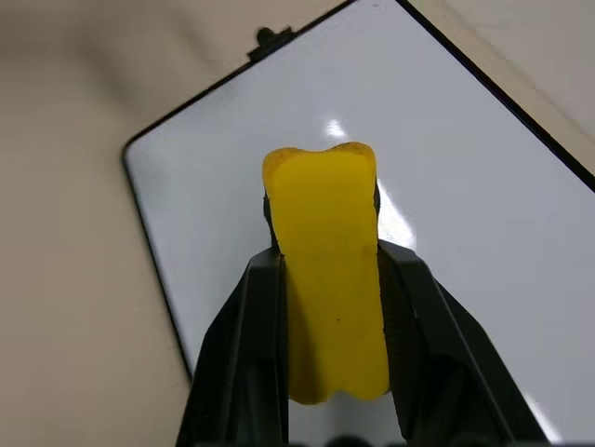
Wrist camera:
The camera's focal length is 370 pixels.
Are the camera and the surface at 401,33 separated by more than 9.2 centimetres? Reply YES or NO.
YES

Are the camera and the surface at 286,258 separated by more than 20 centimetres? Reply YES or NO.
NO

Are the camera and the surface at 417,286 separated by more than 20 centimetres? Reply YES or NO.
NO

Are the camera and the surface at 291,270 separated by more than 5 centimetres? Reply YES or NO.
YES

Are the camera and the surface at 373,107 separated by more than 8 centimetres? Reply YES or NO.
YES

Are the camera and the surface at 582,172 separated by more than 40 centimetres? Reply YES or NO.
NO

